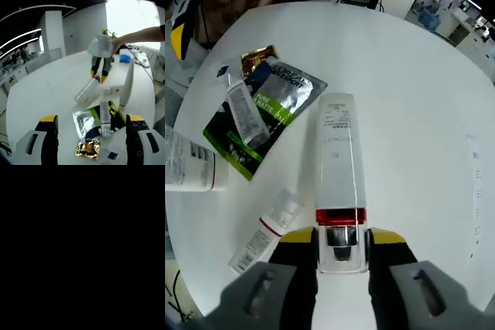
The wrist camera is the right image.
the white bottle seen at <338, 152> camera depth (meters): 0.120
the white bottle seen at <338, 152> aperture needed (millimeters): 36
